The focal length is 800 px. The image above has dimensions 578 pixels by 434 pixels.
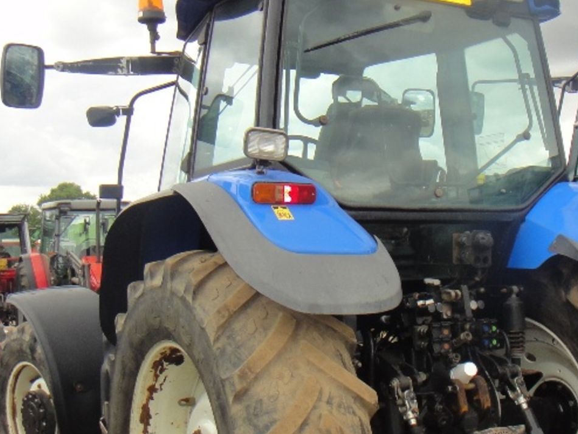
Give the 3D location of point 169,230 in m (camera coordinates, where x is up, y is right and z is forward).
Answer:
(-0.05, -0.45, 3.07)

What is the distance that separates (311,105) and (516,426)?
4.13 feet

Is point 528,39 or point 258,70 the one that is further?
point 528,39

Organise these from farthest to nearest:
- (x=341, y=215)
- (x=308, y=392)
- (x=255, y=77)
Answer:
1. (x=255, y=77)
2. (x=341, y=215)
3. (x=308, y=392)

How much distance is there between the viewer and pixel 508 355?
270cm

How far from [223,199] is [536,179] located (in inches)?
52.7

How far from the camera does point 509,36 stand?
315 centimetres

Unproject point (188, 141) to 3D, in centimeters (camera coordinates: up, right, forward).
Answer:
(30, -40, 332)

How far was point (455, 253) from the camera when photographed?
267cm

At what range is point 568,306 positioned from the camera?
103 inches

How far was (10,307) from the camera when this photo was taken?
11.7m

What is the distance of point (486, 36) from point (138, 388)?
1.84 metres

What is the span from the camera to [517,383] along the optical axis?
256 centimetres

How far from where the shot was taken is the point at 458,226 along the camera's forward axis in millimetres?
2800

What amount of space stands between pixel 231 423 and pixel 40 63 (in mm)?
2104

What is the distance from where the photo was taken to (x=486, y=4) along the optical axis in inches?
120

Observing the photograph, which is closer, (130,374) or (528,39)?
(130,374)

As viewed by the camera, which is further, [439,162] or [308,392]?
[439,162]

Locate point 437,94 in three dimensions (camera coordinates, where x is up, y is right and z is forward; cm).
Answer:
(46, 56, 302)

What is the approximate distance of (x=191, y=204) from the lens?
244 cm

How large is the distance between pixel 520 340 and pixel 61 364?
2110 millimetres

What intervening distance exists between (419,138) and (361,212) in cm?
43

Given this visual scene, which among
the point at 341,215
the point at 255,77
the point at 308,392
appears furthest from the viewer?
the point at 255,77
